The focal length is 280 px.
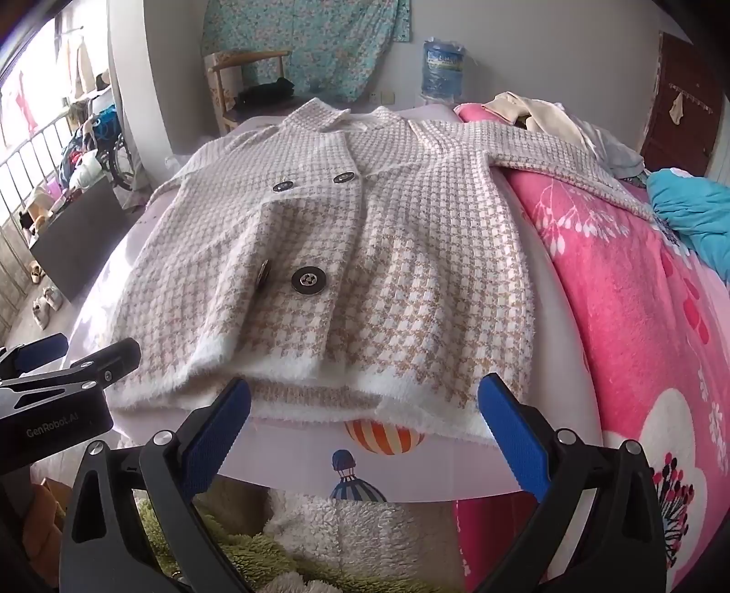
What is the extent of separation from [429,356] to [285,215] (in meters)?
0.182

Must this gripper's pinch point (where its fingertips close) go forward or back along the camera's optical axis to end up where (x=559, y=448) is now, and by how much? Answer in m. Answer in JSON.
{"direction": "back", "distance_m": 0.073}

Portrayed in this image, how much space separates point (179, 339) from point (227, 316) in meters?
0.065

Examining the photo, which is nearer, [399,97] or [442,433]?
[442,433]

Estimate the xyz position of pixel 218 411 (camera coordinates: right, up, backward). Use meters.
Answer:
(-0.048, -0.036, -0.080)

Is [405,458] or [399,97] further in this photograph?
[399,97]

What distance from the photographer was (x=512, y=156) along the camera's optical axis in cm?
34.3

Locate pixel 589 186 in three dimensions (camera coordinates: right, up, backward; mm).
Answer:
(370, 188, -314)

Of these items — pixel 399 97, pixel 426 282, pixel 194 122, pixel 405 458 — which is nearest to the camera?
pixel 405 458

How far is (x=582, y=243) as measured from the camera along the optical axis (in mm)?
240

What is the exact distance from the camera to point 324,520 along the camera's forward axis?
0.465ft

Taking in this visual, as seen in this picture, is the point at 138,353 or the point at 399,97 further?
the point at 399,97

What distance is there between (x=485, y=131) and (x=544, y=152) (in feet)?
0.377

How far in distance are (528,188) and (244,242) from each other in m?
0.377

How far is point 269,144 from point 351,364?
44.4 cm

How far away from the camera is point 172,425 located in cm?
16.5

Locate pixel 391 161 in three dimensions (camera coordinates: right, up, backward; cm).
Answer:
(4.2, 19.8, -36.2)

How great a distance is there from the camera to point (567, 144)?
0.374 metres

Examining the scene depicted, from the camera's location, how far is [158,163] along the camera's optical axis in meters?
1.197

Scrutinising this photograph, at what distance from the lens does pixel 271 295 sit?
0.200 metres

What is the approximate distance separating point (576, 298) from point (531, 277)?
0.200 feet

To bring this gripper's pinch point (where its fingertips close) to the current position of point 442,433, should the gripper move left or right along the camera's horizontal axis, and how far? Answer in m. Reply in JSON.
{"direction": "right", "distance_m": 0.052}

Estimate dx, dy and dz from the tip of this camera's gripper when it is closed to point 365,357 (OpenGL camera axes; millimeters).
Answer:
(1, 1, -49)

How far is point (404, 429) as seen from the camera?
17.3 centimetres

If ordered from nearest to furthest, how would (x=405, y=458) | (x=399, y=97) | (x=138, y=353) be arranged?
(x=138, y=353) → (x=405, y=458) → (x=399, y=97)

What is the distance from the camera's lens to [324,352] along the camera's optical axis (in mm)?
177

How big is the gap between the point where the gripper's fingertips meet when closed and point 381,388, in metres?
0.038
